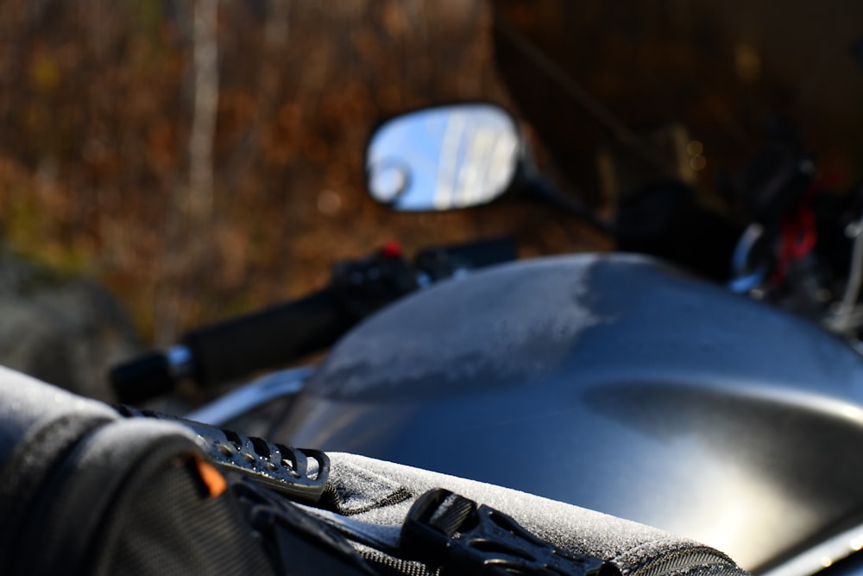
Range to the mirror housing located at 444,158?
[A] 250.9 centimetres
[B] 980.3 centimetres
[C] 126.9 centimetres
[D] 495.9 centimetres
C

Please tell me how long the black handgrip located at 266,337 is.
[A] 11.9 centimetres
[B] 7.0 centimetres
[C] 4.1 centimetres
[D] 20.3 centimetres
A

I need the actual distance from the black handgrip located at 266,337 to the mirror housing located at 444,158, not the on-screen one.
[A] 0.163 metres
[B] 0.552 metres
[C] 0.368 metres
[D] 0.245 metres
D

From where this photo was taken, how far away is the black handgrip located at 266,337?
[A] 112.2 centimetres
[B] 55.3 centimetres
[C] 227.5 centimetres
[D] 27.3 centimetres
A

